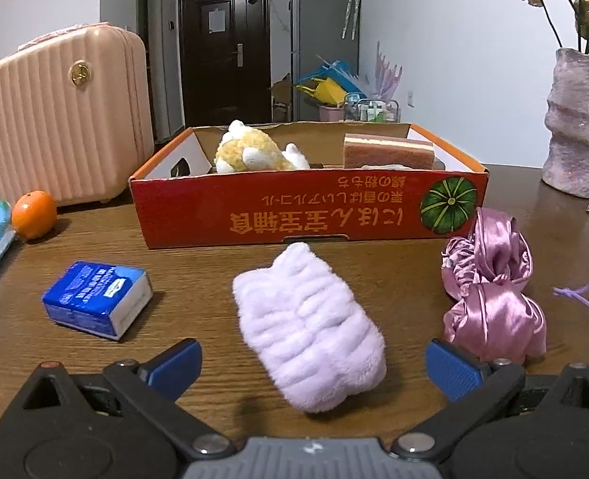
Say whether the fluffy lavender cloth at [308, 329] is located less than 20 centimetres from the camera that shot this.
yes
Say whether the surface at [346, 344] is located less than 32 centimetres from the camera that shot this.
yes
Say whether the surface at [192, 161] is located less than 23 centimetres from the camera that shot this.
no
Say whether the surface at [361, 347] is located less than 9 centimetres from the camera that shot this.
no
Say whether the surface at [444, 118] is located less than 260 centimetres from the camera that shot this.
yes
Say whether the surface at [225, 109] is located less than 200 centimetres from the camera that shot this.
no
